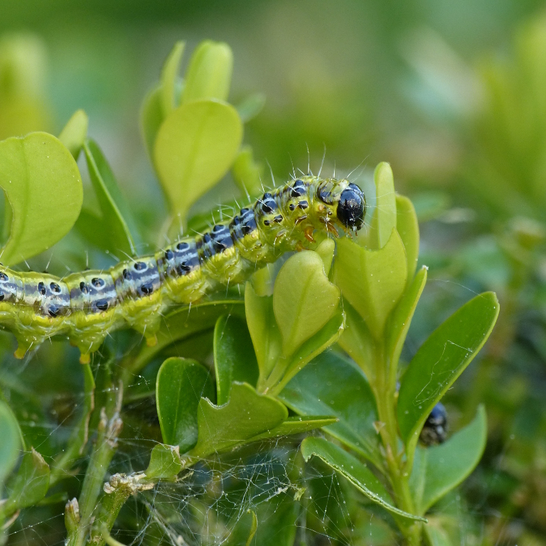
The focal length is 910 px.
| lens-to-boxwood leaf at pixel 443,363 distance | 2.6 inches |
